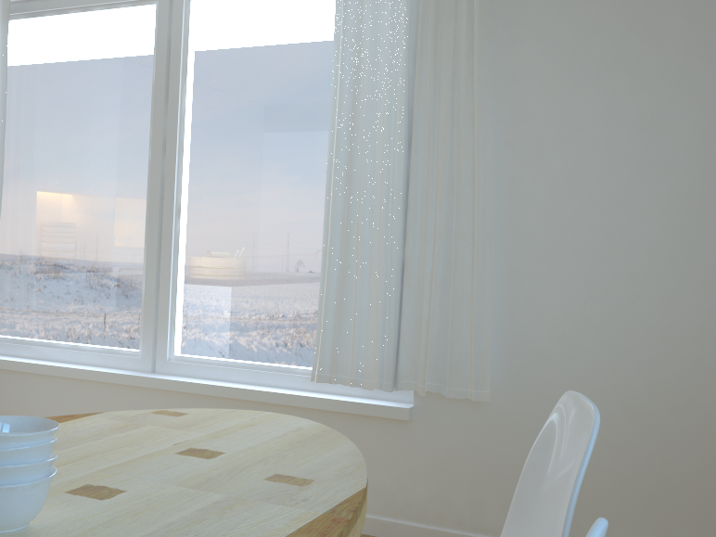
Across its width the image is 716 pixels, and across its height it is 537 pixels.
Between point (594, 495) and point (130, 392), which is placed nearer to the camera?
point (594, 495)

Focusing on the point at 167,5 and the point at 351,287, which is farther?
the point at 167,5

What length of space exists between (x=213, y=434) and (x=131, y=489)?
0.46 metres

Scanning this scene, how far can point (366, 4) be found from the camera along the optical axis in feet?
11.1

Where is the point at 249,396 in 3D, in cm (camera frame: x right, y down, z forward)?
(-48, 56, 367)

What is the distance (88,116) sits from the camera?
423cm

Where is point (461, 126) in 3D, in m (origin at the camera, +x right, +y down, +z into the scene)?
(0.41, -0.57, 3.25)

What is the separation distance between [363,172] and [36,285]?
2.05m

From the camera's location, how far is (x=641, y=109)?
302cm

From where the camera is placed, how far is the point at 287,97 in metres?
3.75

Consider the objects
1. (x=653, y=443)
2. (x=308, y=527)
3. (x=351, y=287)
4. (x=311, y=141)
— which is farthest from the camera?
(x=311, y=141)

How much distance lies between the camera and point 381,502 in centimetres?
347

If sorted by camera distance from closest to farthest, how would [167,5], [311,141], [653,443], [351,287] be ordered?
[653,443], [351,287], [311,141], [167,5]

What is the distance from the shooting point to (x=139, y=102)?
410 centimetres

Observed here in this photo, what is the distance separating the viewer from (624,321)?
3.06m

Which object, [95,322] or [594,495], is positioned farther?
[95,322]

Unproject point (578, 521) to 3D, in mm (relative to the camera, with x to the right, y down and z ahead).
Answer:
(822, 941, 3144)

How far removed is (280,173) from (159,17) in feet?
3.46

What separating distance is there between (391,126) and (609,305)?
3.64 feet

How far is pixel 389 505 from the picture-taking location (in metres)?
3.46

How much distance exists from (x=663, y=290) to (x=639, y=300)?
0.09 meters

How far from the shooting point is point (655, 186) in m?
3.01

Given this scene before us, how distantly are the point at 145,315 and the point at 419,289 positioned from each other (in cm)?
149
